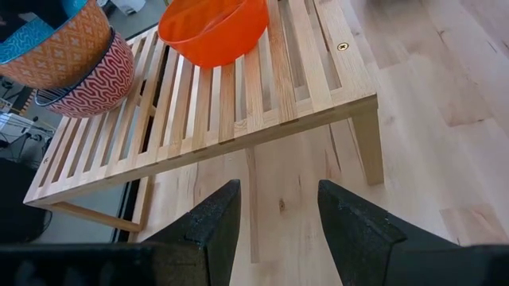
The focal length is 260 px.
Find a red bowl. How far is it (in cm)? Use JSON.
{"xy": [83, 100], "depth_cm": 26.6}
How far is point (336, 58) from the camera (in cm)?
20.4
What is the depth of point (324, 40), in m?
0.222
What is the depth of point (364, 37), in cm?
42.4
